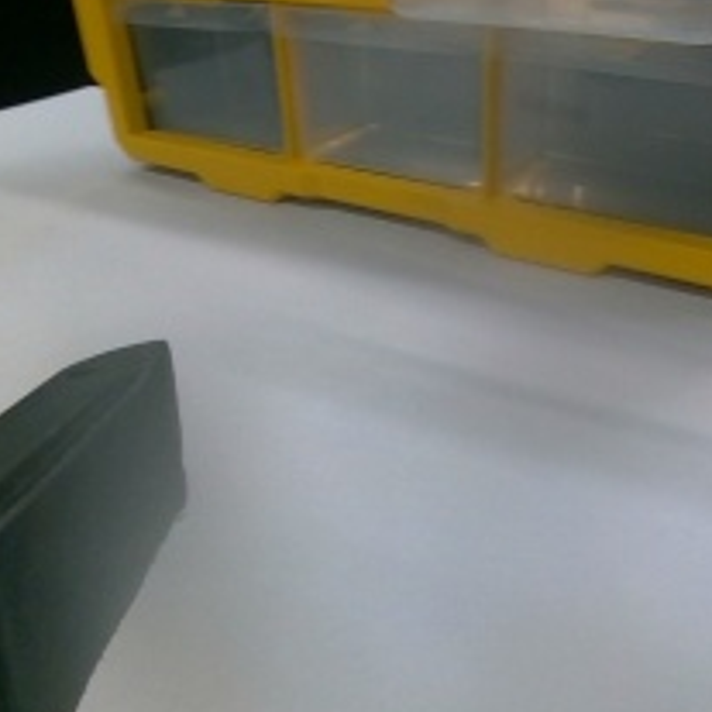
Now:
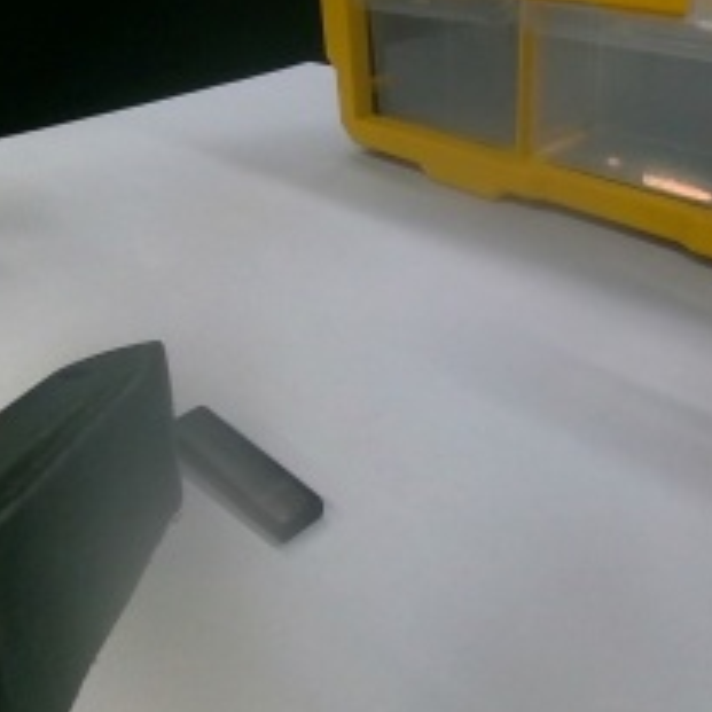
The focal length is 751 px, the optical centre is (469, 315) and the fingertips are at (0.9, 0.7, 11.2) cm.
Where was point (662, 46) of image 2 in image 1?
[402, 42]
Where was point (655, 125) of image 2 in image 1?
[422, 121]
